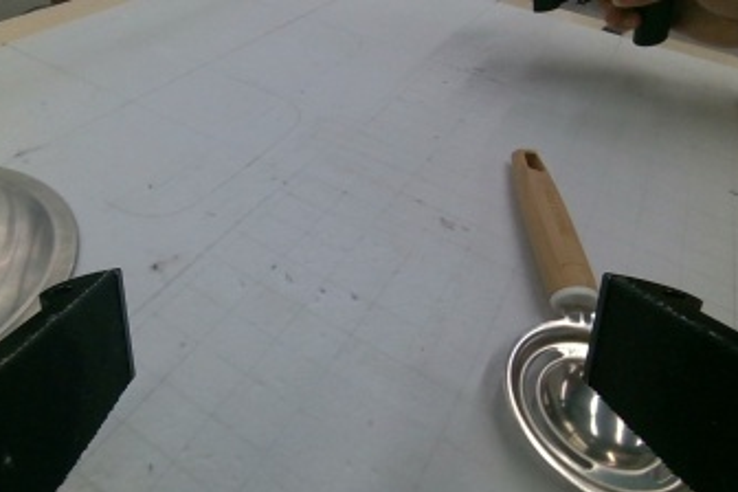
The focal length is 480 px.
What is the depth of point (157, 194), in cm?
24.6
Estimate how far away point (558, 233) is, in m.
0.222
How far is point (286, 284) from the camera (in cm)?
21.2
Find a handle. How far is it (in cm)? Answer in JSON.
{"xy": [561, 258], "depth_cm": 21.2}
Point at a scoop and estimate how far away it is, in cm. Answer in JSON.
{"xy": [578, 435], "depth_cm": 16.8}
